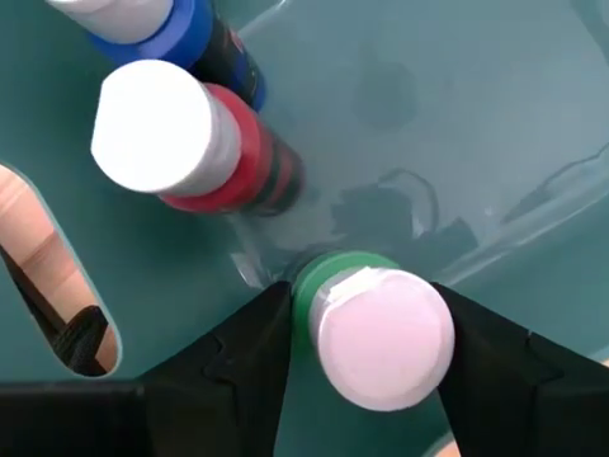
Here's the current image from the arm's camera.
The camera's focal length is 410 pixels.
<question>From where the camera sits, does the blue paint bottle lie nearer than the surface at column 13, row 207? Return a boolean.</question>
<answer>True</answer>
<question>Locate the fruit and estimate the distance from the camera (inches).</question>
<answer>Not visible.</answer>
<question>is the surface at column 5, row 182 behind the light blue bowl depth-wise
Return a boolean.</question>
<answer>No light blue bowl in this image.</answer>
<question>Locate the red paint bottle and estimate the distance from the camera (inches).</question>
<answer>column 193, row 144, 3 in</answer>
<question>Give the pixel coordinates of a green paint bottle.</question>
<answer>column 371, row 326</answer>
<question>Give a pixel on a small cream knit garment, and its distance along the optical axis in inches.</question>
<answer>Can't see any small cream knit garment.</answer>
